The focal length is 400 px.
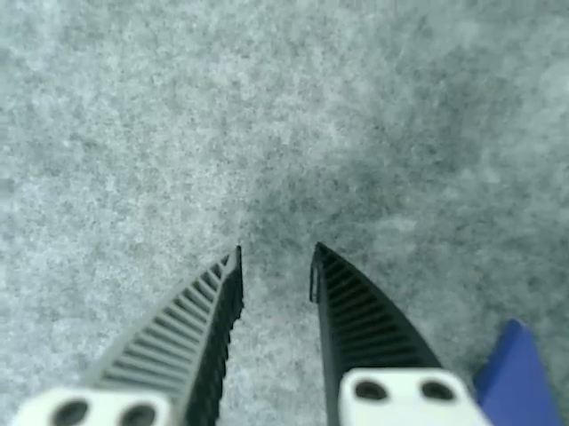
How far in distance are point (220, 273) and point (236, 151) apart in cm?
3.9

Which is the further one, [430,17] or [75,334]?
[75,334]

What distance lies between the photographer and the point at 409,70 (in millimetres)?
116

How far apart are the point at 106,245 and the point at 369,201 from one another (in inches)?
3.46

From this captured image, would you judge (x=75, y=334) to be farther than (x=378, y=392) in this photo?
Yes

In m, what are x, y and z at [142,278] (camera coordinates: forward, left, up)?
(0.135, 0.048, -0.021)

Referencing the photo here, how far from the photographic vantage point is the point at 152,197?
131mm

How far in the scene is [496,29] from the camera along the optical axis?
0.112 m

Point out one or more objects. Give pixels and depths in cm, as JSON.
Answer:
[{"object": "dark blue triangle", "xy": [516, 374], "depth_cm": 11.7}]

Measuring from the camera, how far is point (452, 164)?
0.119m

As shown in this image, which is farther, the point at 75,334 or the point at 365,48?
the point at 75,334

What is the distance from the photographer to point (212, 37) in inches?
4.74

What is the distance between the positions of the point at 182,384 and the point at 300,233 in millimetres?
62

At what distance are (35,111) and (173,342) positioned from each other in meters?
0.094

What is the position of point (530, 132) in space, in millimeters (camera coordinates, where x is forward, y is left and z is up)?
(115, -70, 24)

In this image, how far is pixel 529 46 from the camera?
0.112 meters

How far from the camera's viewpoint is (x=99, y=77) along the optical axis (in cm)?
12.6

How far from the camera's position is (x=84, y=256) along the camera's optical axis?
0.137 m
